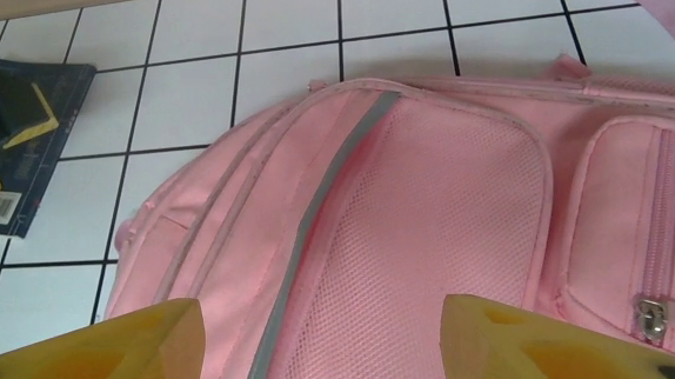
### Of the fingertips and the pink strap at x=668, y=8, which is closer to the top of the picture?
the pink strap at x=668, y=8

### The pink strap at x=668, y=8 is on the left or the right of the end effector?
right

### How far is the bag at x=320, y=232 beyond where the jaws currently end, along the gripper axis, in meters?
0.120 meters

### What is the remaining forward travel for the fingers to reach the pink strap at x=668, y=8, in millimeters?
330 millimeters

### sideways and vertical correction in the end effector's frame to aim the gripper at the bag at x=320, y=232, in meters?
right by 0.002 meters and down by 0.067 meters

